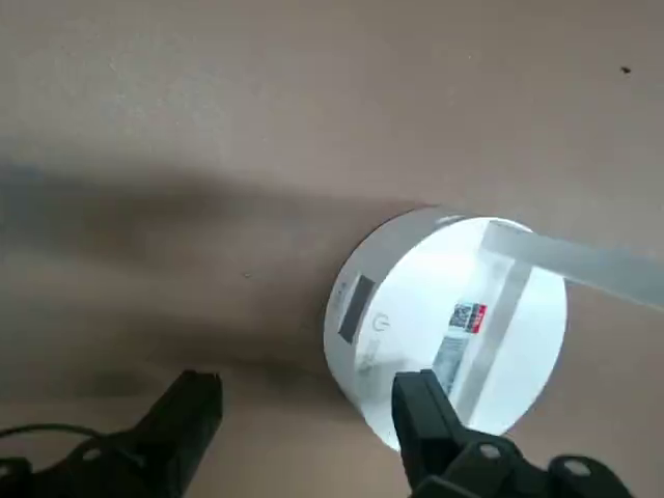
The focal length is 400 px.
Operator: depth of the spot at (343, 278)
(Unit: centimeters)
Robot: About 18.4 centimeters from the camera.
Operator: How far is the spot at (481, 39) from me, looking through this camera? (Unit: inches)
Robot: 7.5 inches.
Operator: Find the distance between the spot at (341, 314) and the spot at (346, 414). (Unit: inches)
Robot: About 2.6 inches.
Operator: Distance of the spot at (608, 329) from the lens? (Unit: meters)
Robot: I'd say 0.271 meters.
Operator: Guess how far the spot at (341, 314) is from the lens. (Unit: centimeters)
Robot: 17.6 centimeters.
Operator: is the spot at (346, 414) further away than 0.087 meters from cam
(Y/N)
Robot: Y
